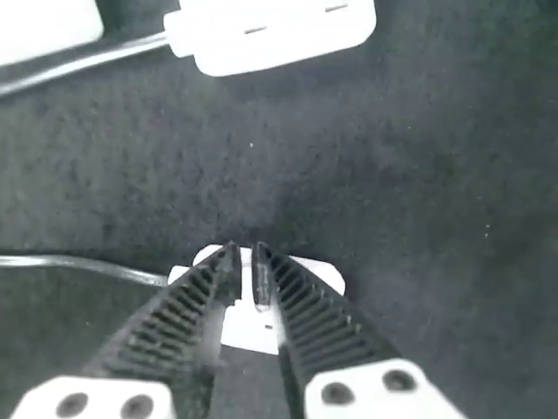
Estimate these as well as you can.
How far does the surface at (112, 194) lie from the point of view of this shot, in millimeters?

About 140 millimeters.

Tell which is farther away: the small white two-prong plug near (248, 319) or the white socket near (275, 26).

The small white two-prong plug, by depth.

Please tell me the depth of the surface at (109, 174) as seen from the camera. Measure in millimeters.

Close to 138 millimeters.

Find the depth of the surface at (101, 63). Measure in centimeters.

Depth: 12.8 centimeters.

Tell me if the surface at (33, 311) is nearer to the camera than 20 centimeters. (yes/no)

yes

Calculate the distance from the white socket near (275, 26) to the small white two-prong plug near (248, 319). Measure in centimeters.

Somewhere around 8.9 centimeters.

